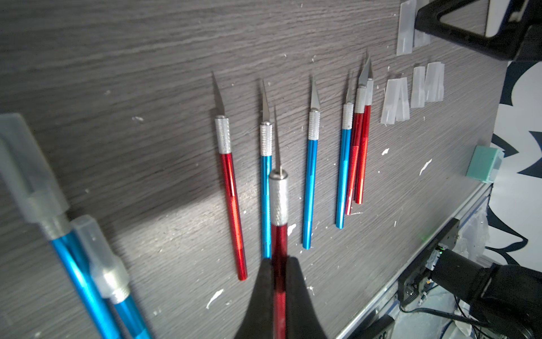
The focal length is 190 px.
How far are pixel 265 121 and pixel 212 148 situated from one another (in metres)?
0.04

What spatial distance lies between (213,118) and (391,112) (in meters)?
0.17

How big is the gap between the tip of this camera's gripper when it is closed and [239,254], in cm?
5.0

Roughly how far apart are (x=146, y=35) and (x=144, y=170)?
0.200ft

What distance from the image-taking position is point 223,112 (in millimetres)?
113

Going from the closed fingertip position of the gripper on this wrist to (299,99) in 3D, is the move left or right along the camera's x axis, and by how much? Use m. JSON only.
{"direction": "right", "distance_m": 0.018}

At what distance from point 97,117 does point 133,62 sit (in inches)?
1.13

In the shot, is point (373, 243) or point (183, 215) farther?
point (373, 243)

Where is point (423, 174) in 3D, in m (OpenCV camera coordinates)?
(0.216, 0.015, 0.276)

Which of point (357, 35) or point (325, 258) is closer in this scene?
point (357, 35)

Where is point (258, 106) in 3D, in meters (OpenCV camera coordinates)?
(-0.011, -0.035, 0.124)

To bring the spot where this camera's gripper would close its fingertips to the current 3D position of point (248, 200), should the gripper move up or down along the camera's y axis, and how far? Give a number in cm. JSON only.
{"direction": "up", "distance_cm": 2.5}

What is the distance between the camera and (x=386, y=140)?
208 mm

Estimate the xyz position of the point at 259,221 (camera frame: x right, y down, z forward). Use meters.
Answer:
(-0.012, 0.042, 0.146)

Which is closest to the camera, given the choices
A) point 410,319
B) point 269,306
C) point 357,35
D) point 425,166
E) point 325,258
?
point 269,306

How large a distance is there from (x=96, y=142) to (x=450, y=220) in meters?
0.55

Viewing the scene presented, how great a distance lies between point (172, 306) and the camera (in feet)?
0.41

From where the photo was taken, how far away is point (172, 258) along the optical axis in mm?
118

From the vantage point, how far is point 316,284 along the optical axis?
0.20m

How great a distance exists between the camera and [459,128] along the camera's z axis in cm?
30.7

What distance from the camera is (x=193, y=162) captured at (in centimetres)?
11.1

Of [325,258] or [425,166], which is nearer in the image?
[325,258]

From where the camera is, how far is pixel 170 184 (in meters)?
0.11

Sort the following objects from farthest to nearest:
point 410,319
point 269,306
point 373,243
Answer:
1. point 410,319
2. point 373,243
3. point 269,306

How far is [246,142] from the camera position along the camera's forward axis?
0.12 meters

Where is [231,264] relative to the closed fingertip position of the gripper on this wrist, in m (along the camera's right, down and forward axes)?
(-0.033, 0.021, 0.046)

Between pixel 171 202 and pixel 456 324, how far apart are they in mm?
871
